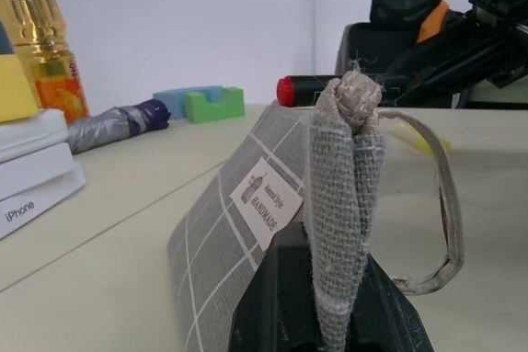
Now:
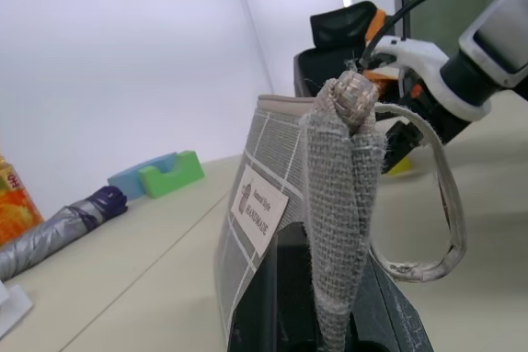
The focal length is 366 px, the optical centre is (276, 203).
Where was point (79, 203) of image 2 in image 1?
[128, 108]
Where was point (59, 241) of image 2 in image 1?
[104, 137]
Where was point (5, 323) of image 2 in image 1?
[66, 190]
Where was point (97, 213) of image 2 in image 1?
[141, 122]
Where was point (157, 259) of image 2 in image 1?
[204, 173]
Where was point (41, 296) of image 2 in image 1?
[92, 178]
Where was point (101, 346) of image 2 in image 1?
[159, 225]
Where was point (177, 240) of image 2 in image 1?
[223, 162]
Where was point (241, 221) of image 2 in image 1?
moved
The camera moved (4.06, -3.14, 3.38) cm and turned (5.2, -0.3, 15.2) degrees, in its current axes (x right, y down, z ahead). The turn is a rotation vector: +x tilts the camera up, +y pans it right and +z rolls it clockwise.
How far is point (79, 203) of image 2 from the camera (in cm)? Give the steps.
Match in image 1: (128, 108)
Lens distortion: small
With the camera's turn undone = (128, 108) rotated by (-5.2, 0.3, -15.2) degrees = (117, 183)
Disparity in x = 117 - 79 = 38 px
Pixels from centre = 117 - 276 = -159 px
Depth = (focal length · move right - pixels from centre · move ahead) / disparity = (366 · 4.06 - (-159) · 3.38) / 38 = (1485.96 - (-537.42)) / 38 = 2023.38 / 38 = 53.2 cm
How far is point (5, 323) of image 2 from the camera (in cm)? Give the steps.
Match in image 1: (66, 190)
Lens distortion: small
With the camera's turn undone = (66, 190) rotated by (-5.2, 0.3, -15.2) degrees = (75, 278)
Disparity in x = 75 - 5 = 70 px
Pixels from centre = 75 - 276 = -201 px
Depth = (focal length · move right - pixels from centre · move ahead) / disparity = (366 · 4.06 - (-201) · 3.38) / 70 = (1485.96 - (-679.38)) / 70 = 2165.34 / 70 = 30.9 cm
